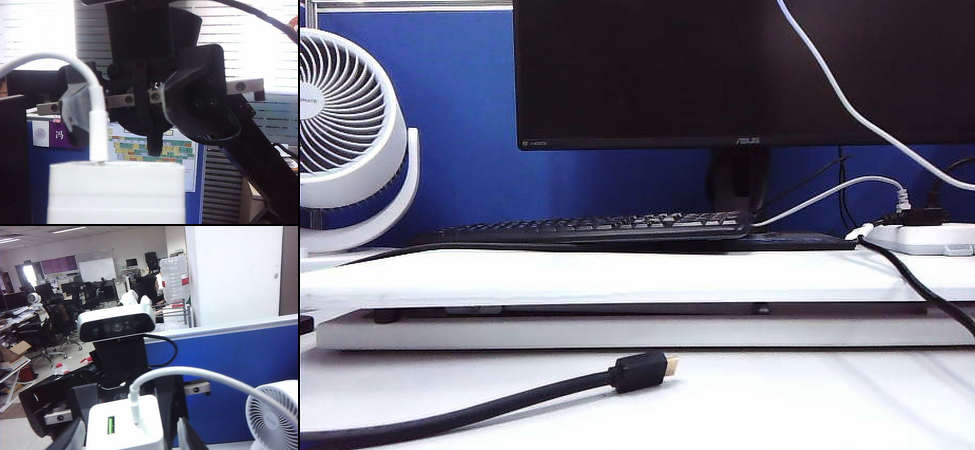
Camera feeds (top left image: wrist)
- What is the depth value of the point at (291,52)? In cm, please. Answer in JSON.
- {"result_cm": 141}
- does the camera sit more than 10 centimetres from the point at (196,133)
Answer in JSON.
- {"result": true}
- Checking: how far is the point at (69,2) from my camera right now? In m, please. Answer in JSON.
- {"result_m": 1.65}
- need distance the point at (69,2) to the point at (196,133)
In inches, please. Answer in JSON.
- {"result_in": 67}
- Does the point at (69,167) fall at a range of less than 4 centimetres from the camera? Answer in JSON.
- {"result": false}
